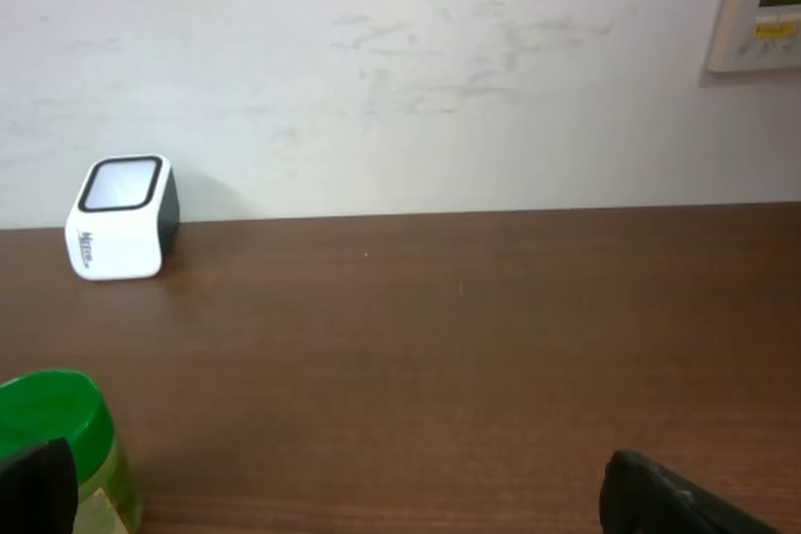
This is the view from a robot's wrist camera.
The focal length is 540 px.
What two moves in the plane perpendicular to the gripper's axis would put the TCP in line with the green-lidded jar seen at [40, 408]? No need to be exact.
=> Move 13 centimetres left and 8 centimetres down.
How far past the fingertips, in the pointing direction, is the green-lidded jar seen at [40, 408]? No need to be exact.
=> It's 12 centimetres.
